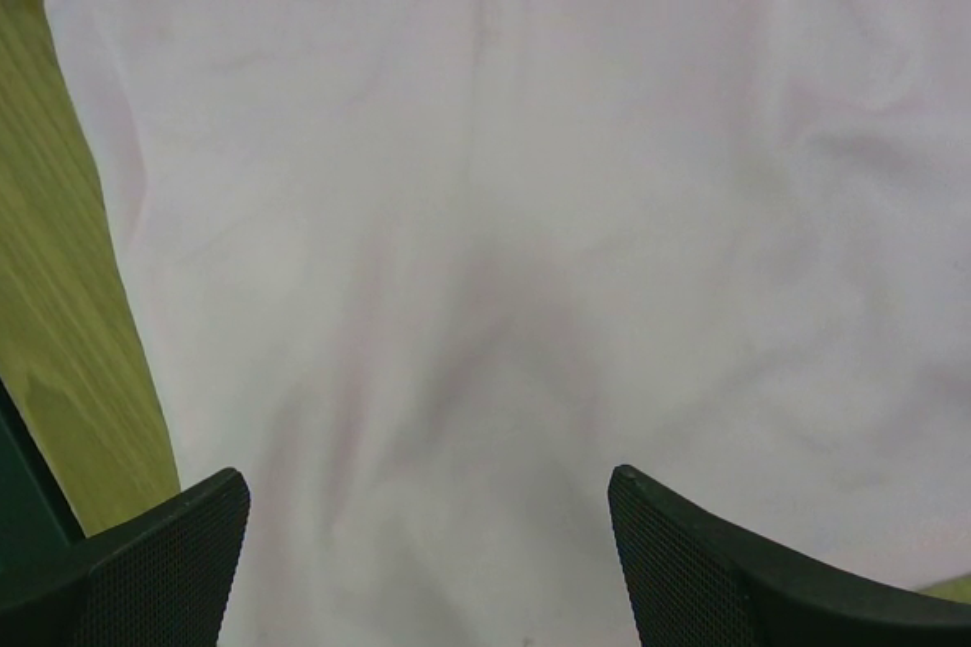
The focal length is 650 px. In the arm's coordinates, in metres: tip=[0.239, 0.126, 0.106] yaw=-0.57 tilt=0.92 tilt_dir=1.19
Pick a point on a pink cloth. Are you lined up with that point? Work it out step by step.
Pink cloth: pixel (462, 255)
Going straight down, the gripper lands at: (495, 456)
Offset right in the picture ≈ -0.011 m
Offset up in the picture ≈ 0.075 m
Picture right, in the arm's axes = (cos(yaw), sin(yaw)) = (cos(-0.57), sin(-0.57)) = (0.842, -0.540)
Picture up, in the arm's axes = (-sin(yaw), cos(yaw)) = (0.540, 0.842)
Move = offset right * picture right + offset up * picture up = -0.011 * (0.842, -0.540) + 0.075 * (0.540, 0.842) = (0.031, 0.069) m
Target = tip + move = (0.239, 0.126) + (0.031, 0.069) = (0.270, 0.195) m
Distance to move = sqrt(0.031^2 + 0.069^2) = 0.076 m
Lined up (within 0.02 m)? 0.076 >= 0.02, so no
